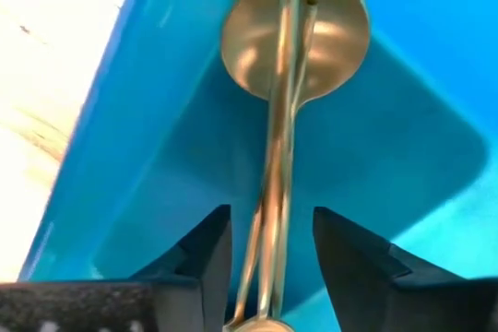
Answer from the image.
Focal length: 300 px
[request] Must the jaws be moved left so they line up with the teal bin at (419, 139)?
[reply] no
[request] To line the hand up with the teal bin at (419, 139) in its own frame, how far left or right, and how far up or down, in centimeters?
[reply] 5.0 centimeters right, 2.7 centimeters up
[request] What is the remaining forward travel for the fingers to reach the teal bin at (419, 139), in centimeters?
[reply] about 0.9 centimeters
